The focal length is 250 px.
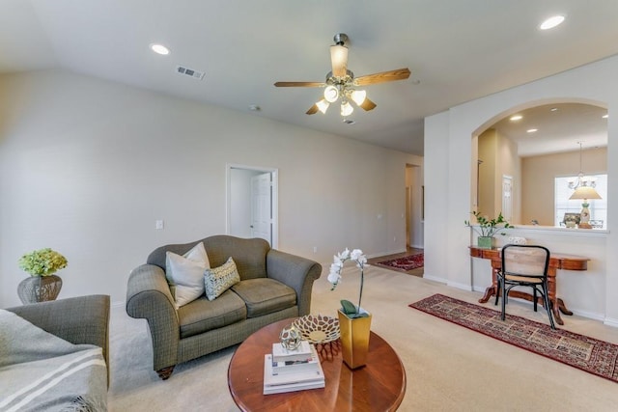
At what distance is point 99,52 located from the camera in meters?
2.66

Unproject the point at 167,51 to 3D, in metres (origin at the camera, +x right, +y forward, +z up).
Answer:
(-1.46, 2.62, 1.60)

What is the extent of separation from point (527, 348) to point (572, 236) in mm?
1739

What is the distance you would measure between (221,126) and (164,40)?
1699 millimetres

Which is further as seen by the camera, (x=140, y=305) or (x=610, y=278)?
(x=610, y=278)

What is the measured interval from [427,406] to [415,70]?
3214 millimetres

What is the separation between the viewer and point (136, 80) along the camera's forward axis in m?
3.25

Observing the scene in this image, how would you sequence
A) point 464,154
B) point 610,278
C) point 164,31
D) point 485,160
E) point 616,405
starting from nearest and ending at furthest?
point 616,405 → point 164,31 → point 610,278 → point 464,154 → point 485,160

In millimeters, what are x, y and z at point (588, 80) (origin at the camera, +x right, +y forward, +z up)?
(3157, 2861, 1418)

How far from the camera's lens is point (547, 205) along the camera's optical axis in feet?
24.4

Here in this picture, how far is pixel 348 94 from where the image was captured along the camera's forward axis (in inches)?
98.0

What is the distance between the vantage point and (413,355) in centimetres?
223

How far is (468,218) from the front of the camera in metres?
3.89

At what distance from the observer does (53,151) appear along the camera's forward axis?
2.98m

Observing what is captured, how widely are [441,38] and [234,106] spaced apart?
2962mm

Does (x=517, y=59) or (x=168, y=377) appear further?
(x=517, y=59)

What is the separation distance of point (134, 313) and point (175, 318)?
0.91ft

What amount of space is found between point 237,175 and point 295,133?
2.04 metres

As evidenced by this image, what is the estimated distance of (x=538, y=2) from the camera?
1.96m

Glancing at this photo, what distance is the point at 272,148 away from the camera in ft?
15.4

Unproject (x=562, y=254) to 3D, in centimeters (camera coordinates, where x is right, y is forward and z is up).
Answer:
(314, 314, -60)

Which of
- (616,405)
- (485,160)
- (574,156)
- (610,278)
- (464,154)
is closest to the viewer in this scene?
(616,405)

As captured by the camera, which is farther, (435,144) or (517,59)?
(435,144)
